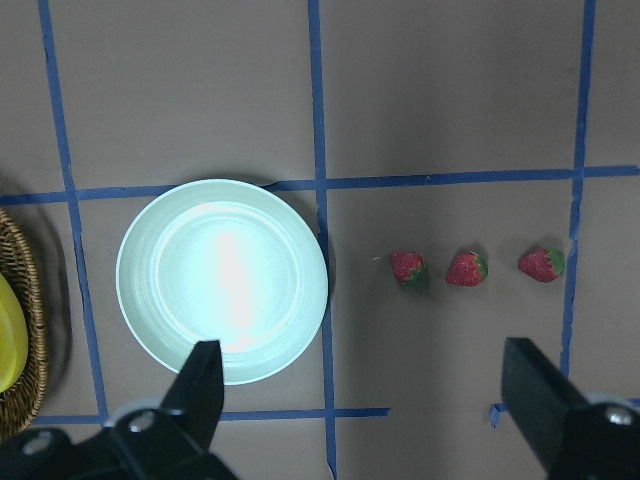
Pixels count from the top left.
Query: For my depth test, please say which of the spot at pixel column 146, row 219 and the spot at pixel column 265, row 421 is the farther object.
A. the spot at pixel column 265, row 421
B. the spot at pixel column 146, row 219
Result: A
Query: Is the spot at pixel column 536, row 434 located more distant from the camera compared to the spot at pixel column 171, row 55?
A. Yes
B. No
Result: B
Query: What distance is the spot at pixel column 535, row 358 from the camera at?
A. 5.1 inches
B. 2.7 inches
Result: A
